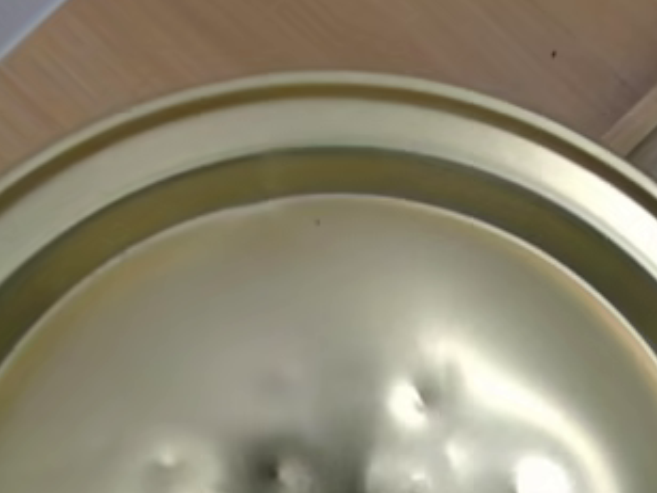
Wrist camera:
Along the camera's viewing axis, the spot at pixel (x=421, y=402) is 5.8 in out.
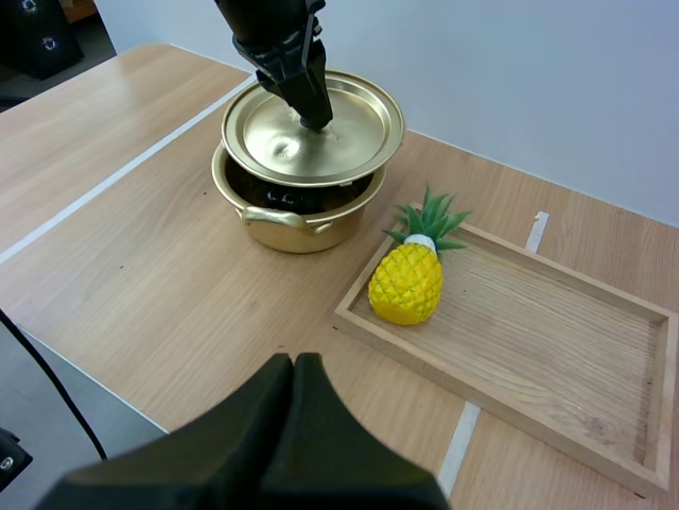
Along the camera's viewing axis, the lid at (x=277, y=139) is 14.6 in out.
